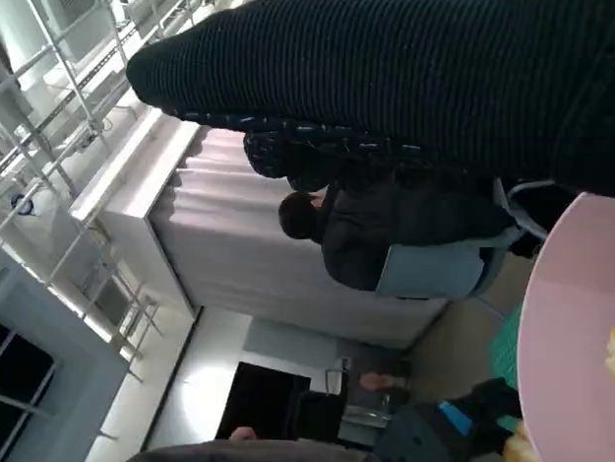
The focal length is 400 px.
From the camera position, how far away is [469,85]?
0.182 feet

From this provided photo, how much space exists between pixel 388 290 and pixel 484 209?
15.27 inches

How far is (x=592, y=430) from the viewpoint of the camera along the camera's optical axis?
0.745 ft

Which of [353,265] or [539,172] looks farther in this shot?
[353,265]

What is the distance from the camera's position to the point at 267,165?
0.317ft

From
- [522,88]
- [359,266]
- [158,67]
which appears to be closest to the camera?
[522,88]

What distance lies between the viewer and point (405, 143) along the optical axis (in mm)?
63

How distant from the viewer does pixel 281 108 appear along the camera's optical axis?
0.223 ft

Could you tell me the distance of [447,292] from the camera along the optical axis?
131.3cm

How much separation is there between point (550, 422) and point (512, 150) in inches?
9.35

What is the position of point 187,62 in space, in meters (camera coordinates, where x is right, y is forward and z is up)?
(-0.022, 0.072, 0.031)

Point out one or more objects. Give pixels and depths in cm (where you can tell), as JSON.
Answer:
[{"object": "person", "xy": [389, 232]}, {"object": "glove", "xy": [408, 75], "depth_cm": 5.8}]

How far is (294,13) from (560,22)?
0.123 feet

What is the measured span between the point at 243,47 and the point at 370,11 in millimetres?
22

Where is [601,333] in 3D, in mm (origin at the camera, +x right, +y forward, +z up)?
(185, 248, -64)

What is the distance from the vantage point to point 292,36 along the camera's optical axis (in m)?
0.063

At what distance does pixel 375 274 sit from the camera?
127.1cm
